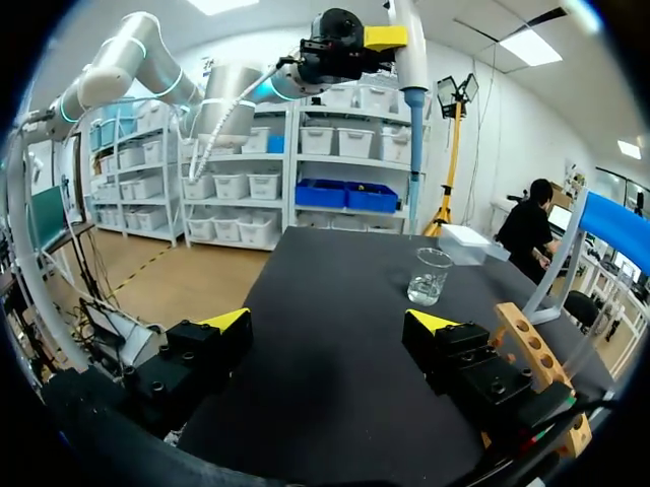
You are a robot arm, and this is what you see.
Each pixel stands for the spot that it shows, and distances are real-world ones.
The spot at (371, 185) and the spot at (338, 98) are 3.2 feet apart.
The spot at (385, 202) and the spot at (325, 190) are 1.6 feet apart.
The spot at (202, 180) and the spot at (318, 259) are 5.9 feet apart.
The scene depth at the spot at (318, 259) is 1.5 feet.
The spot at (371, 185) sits 7.1 feet from the camera.
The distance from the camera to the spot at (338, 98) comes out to 5.0 feet.
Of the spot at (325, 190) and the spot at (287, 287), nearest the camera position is the spot at (287, 287).
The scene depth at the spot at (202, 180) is 5.6 feet.
